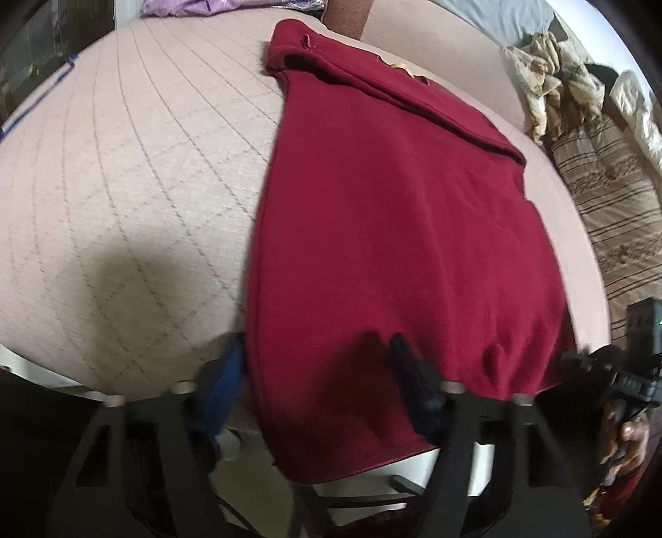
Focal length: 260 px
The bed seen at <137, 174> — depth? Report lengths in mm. 125 millimetres
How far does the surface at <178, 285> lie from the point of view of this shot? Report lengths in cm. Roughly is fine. 11 centimetres
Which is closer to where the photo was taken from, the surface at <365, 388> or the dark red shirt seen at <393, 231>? the surface at <365, 388>
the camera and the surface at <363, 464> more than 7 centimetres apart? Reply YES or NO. YES
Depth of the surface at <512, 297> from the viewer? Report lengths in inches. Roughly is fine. 7 inches
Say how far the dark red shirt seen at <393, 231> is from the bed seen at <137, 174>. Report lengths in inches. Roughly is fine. 7 inches
